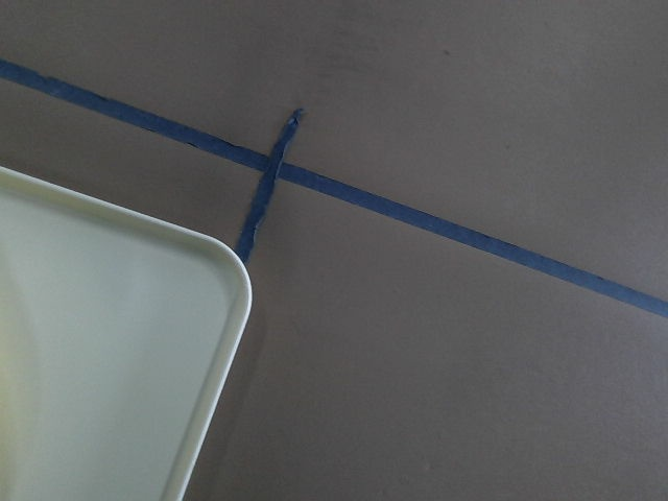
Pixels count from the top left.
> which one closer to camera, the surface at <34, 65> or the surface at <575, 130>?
I'd say the surface at <34, 65>.
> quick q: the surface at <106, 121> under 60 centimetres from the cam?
Yep.
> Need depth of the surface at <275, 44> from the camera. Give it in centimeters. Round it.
I'd say 29 centimetres.
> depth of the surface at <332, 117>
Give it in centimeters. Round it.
I'd say 29 centimetres.
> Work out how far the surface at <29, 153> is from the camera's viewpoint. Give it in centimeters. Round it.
It's about 26 centimetres away.
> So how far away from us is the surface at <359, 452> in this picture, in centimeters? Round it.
The camera is 27 centimetres from the surface at <359, 452>.
